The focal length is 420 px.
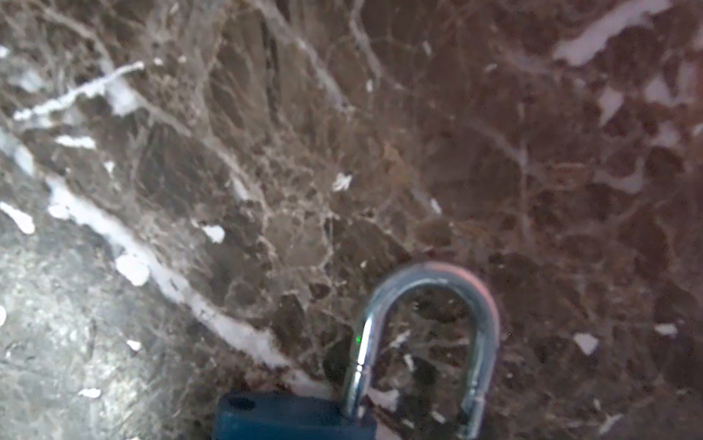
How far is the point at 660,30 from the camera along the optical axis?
0.118 metres

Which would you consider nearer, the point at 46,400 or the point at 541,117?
the point at 46,400

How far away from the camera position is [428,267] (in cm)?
10.6

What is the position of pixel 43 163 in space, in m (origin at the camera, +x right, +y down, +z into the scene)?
(-0.069, -0.013, 0.084)

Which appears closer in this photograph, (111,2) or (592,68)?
(111,2)

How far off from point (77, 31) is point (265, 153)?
0.047 meters

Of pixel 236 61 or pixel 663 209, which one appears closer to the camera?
pixel 236 61

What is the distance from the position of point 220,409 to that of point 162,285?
30 mm

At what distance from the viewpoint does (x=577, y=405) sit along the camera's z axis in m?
0.118

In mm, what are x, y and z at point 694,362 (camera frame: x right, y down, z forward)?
(83, 35, 125)

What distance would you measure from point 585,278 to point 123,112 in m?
0.114

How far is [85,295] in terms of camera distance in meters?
0.087

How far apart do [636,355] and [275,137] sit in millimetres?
103

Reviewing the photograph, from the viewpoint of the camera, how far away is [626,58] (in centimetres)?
11.6

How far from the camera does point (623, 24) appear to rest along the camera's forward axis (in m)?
0.116

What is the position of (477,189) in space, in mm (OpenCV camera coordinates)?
(27, -5, 109)

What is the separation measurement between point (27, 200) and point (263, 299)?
2.29 inches

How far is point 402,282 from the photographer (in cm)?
10.4

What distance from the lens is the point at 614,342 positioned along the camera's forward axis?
119mm

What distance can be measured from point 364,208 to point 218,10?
52 mm

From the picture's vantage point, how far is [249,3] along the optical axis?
95 millimetres
